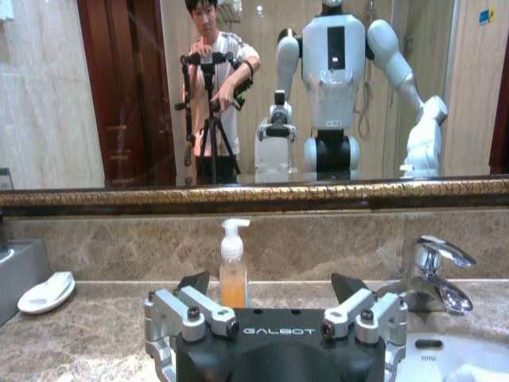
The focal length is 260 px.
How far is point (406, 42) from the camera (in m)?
2.557
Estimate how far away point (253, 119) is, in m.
2.899
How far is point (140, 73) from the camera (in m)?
1.855
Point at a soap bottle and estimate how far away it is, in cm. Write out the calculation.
Location: (233, 267)
Edge pixels: (221, 262), (244, 263)
Size in the image = √((244 - 221)² + (263 - 262)²) = 23 px
Physical size ≈ 4.3 cm
Depth = focal length · physical size / size in the image = 260 · 4.3 / 23 = 48.6 cm
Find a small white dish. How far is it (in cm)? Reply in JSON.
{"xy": [46, 291], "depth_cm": 56.5}
